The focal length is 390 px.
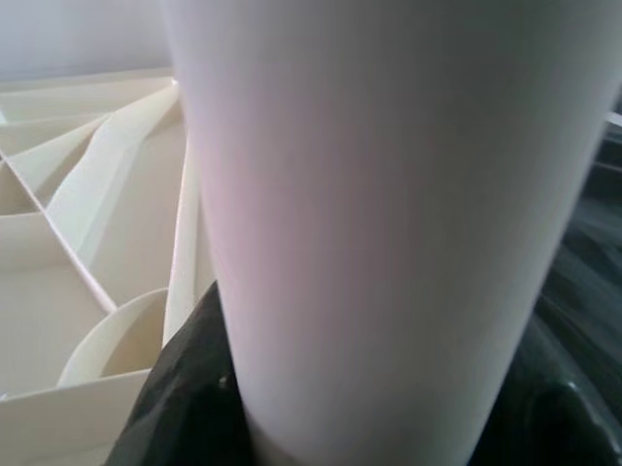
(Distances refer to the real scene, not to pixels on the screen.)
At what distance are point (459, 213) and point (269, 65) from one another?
0.091 ft

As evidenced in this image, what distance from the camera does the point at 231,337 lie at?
60mm

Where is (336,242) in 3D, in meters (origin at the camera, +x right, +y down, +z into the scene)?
(0.003, 0.002, 0.050)

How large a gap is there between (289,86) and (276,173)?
0.034ft

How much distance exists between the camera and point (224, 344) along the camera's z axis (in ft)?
0.204

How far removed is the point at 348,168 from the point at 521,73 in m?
0.021

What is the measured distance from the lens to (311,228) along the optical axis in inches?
1.97

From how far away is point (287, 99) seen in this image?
1.73 inches

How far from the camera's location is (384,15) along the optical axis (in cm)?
3.9

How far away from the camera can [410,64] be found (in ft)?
0.133

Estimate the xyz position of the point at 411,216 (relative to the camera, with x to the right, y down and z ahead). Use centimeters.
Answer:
(1.2, -0.1, 4.7)

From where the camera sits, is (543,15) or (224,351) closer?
(543,15)

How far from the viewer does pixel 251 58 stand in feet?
0.142

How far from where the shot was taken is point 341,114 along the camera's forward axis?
0.142 ft

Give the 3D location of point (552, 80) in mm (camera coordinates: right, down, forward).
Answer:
(26, -16, 42)

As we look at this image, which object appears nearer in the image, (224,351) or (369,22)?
(369,22)

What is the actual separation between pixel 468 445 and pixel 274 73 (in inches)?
2.39

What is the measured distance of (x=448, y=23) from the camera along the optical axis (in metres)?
0.038

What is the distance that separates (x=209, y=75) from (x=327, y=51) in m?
0.015
